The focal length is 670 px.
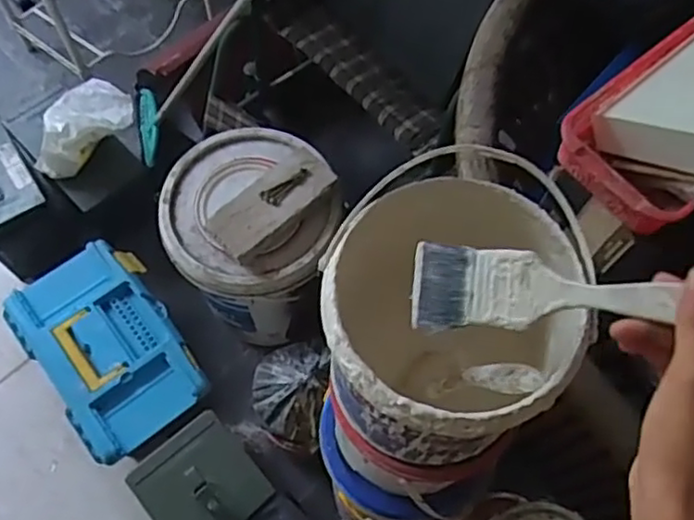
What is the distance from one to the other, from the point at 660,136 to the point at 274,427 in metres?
0.795

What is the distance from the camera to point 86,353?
1251 mm

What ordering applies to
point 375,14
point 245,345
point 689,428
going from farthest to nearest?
point 245,345 → point 375,14 → point 689,428

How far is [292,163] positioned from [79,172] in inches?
20.14

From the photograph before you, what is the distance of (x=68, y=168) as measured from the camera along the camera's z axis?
134.2 cm

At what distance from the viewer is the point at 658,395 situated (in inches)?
13.59

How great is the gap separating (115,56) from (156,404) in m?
0.835

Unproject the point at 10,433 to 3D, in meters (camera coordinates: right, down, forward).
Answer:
(-0.675, 0.349, 1.363)

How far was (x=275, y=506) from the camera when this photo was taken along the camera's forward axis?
37.39 inches

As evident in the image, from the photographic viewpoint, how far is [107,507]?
1.315 m

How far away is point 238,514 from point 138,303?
0.520 metres

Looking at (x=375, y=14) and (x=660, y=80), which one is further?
(x=375, y=14)

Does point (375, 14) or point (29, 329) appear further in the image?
point (29, 329)

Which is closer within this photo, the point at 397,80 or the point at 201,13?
the point at 397,80

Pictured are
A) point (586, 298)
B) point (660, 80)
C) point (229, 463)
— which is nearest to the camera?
point (586, 298)

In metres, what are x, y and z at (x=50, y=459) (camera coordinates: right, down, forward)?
(-0.587, 0.395, 1.344)

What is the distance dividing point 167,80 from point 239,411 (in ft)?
2.528

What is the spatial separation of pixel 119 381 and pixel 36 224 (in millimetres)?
396

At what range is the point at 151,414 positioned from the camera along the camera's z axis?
1223 mm

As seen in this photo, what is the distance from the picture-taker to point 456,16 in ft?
3.176

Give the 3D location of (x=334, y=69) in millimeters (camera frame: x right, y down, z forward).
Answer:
(-21, -328, 1161)

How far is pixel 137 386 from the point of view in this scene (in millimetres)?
1236

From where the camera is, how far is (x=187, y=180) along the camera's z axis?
3.825ft
